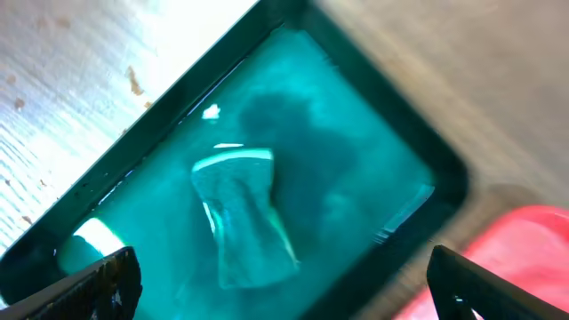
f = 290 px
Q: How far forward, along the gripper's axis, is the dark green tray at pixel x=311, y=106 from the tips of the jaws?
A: 5.7 inches
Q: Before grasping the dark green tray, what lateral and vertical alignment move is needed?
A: right by 0.8 inches; up by 0.5 inches
